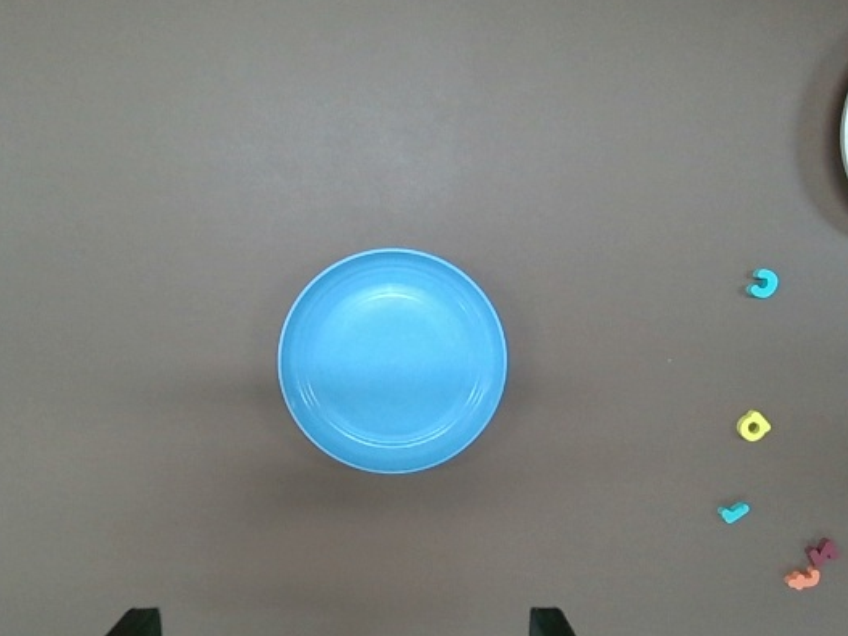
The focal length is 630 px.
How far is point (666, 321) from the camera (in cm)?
56.2
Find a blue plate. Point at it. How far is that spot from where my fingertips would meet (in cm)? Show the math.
Where the fingertips would meet: pixel (347, 621), depth ≈ 16.4 cm
Blue plate: pixel (393, 345), depth ≈ 55.7 cm
Forward = object depth - fingertip depth = 55.7 - 16.4 = 39.3 cm
Right of the fingertips ≈ 1.7 cm
Down from the fingertips ≈ -9.8 cm
Total distance = √(forward² + right² + down²) = √(39.3² + 1.7² + (-9.8)²) = 40.5 cm
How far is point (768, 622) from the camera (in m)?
0.628
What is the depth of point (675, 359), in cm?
57.0
